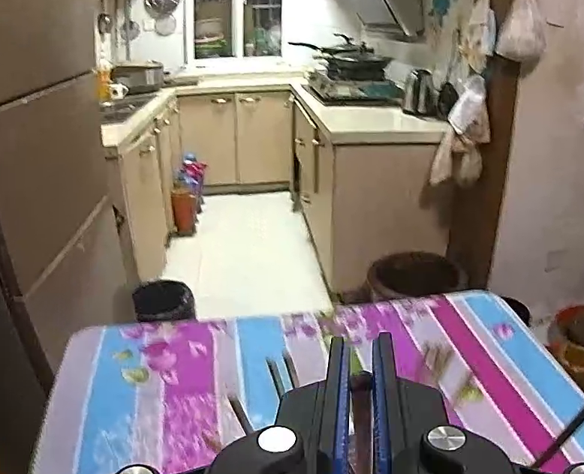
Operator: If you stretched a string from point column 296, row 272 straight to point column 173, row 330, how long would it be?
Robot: Roughly 1.64 m.
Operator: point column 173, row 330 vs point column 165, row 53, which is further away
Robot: Point column 165, row 53.
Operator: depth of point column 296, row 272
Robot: Roughly 2.38 m.
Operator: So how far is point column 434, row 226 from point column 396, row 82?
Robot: Roughly 0.83 m.
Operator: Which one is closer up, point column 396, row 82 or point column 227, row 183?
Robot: Point column 396, row 82.
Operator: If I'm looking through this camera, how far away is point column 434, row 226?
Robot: Roughly 1.94 m.
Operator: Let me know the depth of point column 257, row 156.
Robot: Roughly 3.26 m.
